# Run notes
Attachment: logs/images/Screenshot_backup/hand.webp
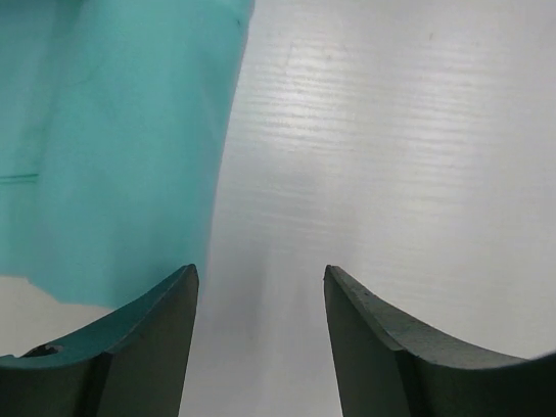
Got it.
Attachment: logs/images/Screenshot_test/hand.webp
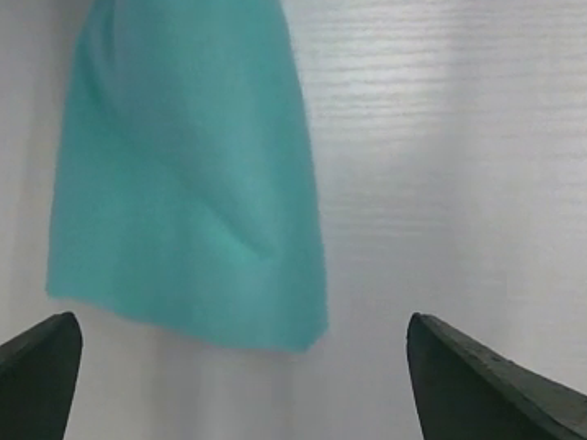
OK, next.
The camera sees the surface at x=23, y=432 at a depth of 4.4 inches.
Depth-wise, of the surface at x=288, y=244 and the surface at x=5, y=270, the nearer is the surface at x=288, y=244.
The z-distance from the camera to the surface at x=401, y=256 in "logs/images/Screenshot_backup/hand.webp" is 8.4 inches.
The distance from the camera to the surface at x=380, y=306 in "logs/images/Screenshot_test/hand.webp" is 10.3 inches.
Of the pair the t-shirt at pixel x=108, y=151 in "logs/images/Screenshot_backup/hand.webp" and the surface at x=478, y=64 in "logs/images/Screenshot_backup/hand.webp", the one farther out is the surface at x=478, y=64 in "logs/images/Screenshot_backup/hand.webp".
